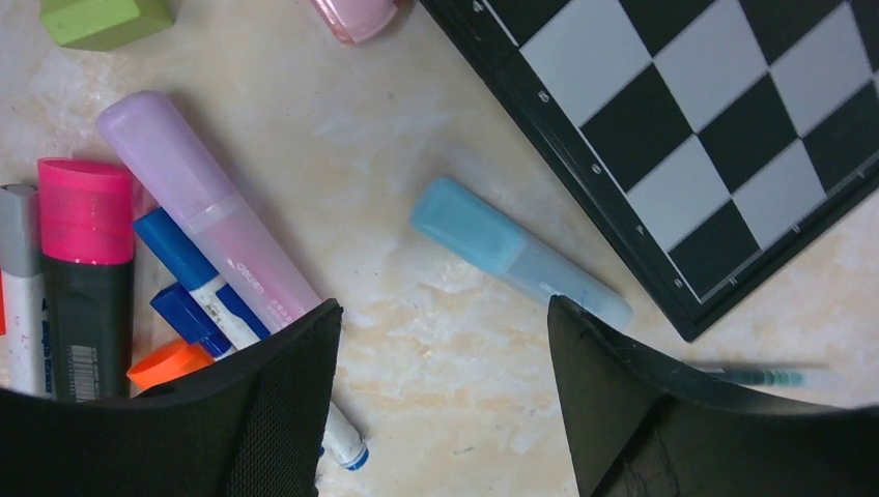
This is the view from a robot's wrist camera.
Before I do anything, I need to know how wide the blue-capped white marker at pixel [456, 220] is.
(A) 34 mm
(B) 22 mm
B
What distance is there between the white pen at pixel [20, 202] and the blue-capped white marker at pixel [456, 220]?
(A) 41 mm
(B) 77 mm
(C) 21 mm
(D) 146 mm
D
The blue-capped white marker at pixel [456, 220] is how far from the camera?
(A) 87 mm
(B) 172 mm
B
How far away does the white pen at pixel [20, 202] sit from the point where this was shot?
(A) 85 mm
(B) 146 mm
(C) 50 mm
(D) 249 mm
B
